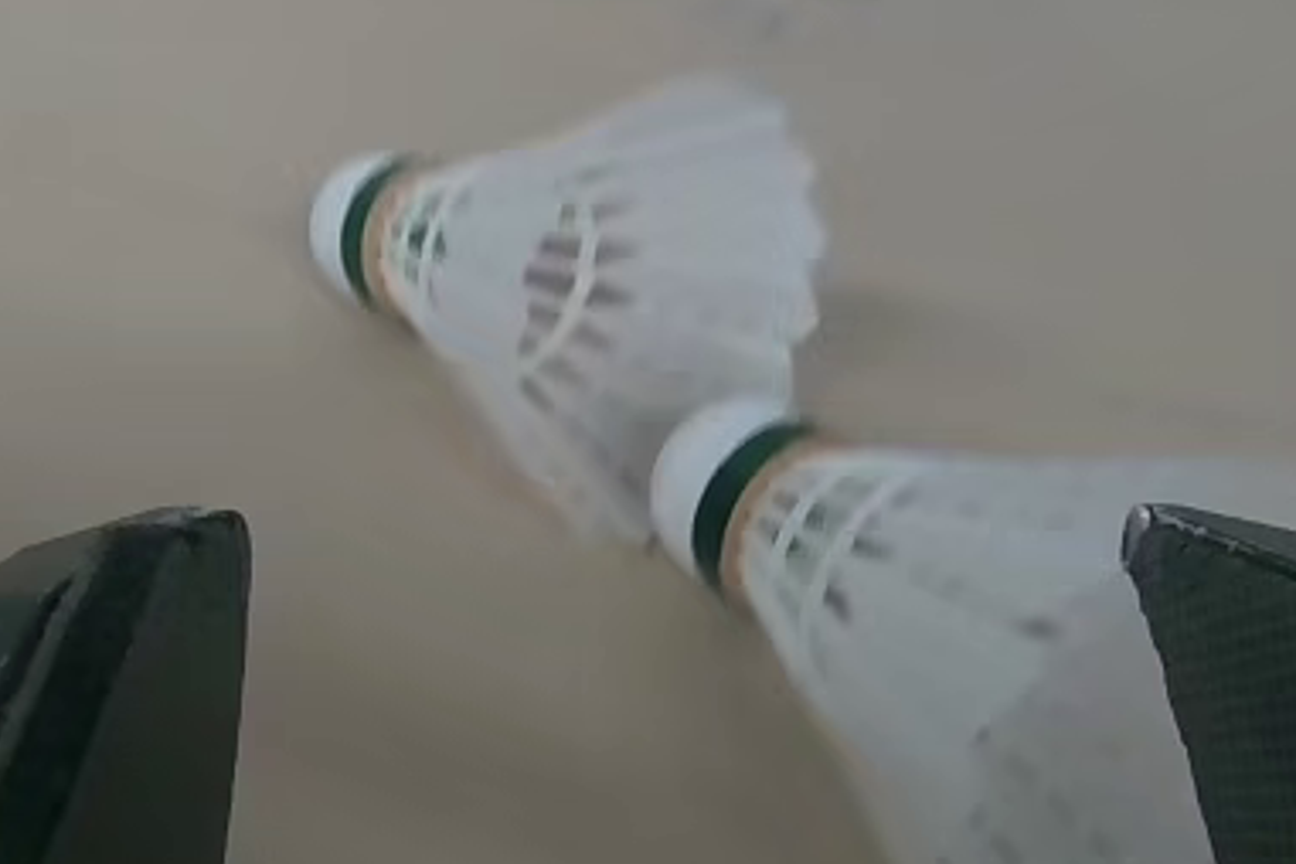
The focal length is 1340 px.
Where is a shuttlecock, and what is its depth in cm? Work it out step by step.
Location: (603, 277)
Opposite edges: (461, 385), (754, 92)
Apparent size = √((754 − 461)² + (385 − 92)²) = 414 px
True size ≈ 6.1 cm
Depth = focal length × true size / apparent size = 1340 × 6.1 / 414 = 19.7 cm
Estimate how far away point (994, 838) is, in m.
0.13
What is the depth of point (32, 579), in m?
0.08
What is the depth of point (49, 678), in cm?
6.7
